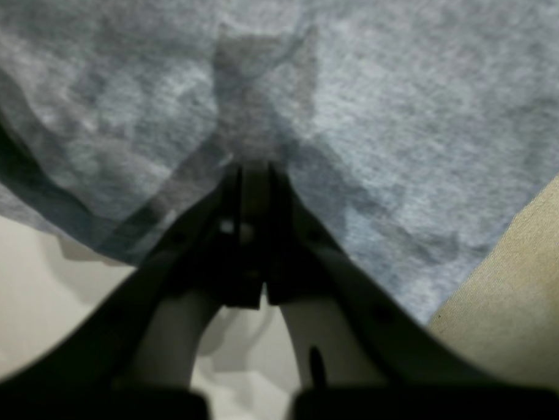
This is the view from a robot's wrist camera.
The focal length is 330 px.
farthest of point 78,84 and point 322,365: point 78,84
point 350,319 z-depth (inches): 2.5
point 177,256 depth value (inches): 3.1
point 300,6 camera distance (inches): 4.1
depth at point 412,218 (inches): 5.7
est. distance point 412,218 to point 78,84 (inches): 5.4
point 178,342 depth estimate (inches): 3.0
